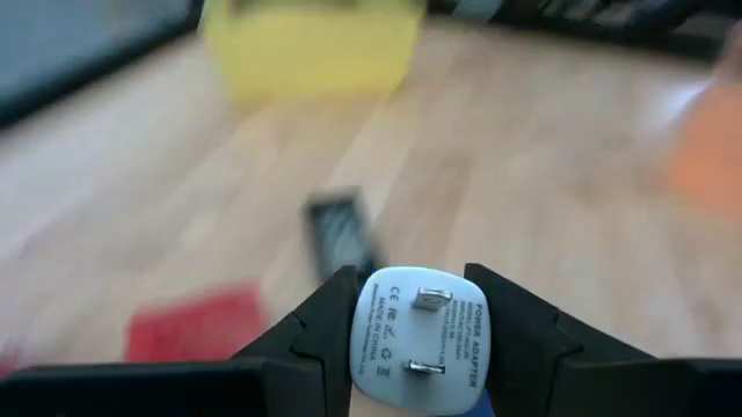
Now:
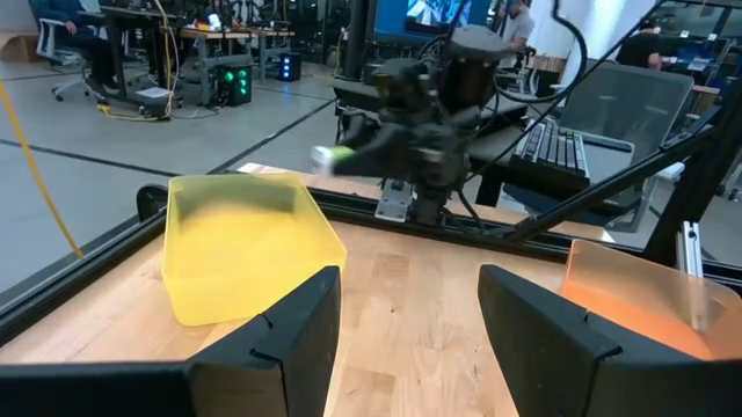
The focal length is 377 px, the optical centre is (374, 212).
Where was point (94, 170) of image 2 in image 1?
hidden
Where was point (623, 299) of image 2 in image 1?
out of view
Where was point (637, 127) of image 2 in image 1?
out of view
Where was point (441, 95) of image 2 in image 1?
out of view
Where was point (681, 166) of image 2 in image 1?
out of view
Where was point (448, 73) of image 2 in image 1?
moved
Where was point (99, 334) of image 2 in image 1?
[141, 111]
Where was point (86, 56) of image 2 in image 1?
out of view
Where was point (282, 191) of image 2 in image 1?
out of view
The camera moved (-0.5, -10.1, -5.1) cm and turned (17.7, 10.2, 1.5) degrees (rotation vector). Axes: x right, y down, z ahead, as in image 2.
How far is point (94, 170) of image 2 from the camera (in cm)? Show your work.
In image 1: hidden, so can't triangulate
Estimated depth ~ 253.8 cm
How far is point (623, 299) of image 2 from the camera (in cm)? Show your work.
In image 1: out of view, so can't triangulate
Estimated depth ~ 50.5 cm
